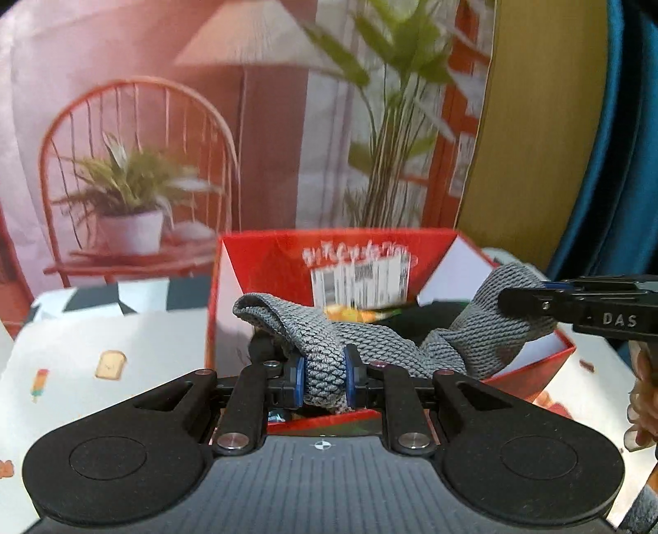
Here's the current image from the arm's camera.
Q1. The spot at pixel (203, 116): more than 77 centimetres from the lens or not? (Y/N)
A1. N

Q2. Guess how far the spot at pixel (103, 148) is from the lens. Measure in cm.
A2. The spot at pixel (103, 148) sits about 39.2 centimetres away.

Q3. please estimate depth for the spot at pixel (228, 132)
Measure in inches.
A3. It's roughly 17.9 inches from the lens.

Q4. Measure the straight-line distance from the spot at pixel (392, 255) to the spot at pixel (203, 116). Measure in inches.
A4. That's roughly 14.6 inches.

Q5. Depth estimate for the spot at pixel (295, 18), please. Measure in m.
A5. Looks like 0.362 metres.

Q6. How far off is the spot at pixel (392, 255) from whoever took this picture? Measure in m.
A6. Roughly 0.374 metres from the viewpoint.

